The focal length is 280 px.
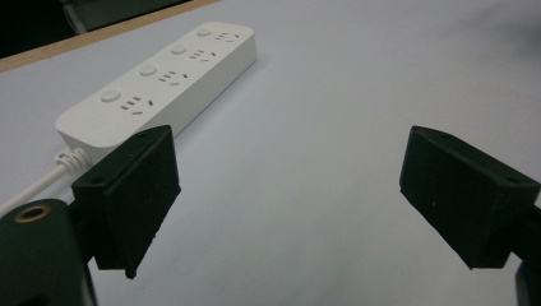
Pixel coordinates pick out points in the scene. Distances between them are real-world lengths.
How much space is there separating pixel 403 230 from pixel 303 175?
0.237ft

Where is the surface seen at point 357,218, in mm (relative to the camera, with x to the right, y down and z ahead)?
(54, 41, 172)

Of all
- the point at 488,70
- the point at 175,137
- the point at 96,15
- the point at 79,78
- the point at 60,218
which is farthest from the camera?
the point at 96,15

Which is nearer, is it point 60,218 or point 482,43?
point 60,218

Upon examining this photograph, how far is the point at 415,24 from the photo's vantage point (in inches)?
14.39

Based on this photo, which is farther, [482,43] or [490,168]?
[482,43]

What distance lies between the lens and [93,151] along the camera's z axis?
187mm

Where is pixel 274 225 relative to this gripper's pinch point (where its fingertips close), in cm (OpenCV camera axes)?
(-0.7, 4.3, 6.0)

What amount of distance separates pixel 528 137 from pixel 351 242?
17.5 cm

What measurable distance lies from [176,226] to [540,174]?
0.247m

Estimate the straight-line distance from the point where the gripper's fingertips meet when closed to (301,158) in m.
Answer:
0.099

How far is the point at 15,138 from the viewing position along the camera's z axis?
0.783ft

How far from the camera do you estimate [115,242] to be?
0.068 metres

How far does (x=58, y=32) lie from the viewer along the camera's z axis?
54.22 inches

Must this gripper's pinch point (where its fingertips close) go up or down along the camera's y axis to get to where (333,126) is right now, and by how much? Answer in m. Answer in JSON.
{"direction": "up", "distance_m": 0.024}

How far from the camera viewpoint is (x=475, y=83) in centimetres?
26.7

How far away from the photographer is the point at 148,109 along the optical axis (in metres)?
0.208

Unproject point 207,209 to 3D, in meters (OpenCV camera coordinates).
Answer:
(-0.041, 0.037, 0.181)

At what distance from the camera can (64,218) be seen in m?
0.062

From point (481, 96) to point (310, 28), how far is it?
0.215m

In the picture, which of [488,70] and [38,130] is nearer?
[38,130]

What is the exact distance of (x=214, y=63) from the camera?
9.93 inches

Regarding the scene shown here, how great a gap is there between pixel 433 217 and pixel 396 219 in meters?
0.090

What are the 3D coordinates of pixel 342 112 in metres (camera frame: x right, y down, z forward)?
(0.063, -0.036, 0.245)

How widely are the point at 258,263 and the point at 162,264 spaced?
5.5 cm

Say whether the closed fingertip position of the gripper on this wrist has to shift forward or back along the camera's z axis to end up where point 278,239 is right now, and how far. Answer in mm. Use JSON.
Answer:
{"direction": "forward", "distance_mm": 53}

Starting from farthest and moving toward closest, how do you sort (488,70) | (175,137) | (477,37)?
(477,37), (488,70), (175,137)
